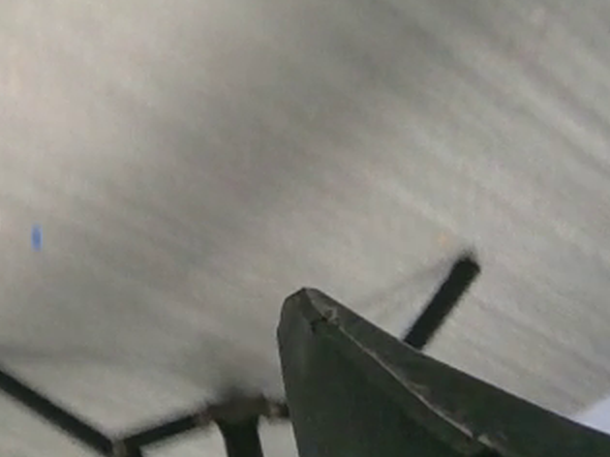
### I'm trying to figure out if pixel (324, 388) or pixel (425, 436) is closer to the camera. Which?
pixel (425, 436)

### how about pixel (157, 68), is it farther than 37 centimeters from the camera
no

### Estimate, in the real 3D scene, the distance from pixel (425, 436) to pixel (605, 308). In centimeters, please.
28.4

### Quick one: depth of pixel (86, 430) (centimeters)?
33.6

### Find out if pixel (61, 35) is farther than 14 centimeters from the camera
yes

